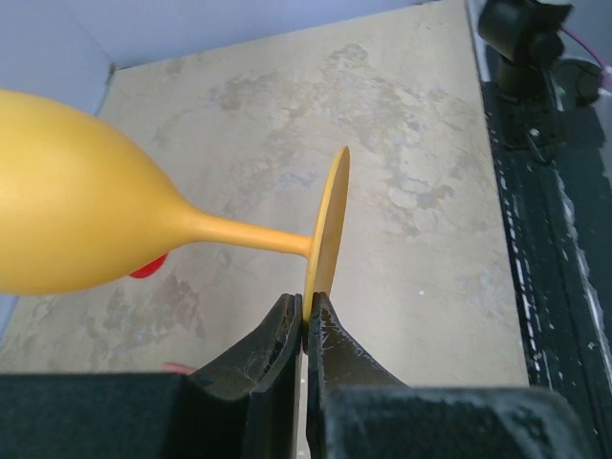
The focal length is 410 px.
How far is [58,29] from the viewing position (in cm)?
80.8

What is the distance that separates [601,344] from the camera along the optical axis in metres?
0.37

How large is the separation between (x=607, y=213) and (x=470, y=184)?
0.491 feet

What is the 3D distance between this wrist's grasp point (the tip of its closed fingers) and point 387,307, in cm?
33.2

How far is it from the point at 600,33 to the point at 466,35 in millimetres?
182

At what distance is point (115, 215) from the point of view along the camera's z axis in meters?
0.14

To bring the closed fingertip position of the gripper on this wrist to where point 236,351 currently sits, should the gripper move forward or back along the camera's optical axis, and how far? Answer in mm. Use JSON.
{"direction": "back", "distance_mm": 57}

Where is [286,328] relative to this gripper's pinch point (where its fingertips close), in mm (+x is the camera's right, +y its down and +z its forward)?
(-5, -1, -41)

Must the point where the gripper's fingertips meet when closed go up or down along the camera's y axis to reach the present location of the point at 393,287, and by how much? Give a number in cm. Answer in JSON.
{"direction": "down", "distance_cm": 4.1}

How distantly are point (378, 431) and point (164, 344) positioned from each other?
54.5cm

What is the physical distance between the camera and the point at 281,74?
0.72 meters

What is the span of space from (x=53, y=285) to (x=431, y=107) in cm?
54.7

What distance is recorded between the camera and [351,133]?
0.60 meters

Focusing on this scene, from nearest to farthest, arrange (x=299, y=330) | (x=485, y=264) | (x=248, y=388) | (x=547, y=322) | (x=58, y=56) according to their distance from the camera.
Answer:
(x=248, y=388)
(x=299, y=330)
(x=547, y=322)
(x=485, y=264)
(x=58, y=56)

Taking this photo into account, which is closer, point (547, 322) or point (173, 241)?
point (173, 241)

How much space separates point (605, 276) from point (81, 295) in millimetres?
666

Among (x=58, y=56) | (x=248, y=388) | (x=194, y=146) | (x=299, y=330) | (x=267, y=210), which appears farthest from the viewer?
(x=58, y=56)

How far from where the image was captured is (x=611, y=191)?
434mm

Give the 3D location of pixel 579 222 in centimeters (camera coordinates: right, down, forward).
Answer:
(29.9, -0.8, 42.9)

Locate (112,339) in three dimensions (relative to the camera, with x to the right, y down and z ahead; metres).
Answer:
(-0.256, 0.147, 0.555)

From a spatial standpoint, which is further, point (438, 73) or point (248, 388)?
point (438, 73)

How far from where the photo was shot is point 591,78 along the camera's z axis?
509 millimetres

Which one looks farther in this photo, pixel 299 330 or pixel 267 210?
pixel 267 210

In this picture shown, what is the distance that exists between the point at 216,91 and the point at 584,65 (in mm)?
579

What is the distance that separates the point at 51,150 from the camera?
5.31 inches

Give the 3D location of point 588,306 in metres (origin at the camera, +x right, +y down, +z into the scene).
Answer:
(0.281, 0.077, 0.389)

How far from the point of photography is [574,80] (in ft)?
1.69
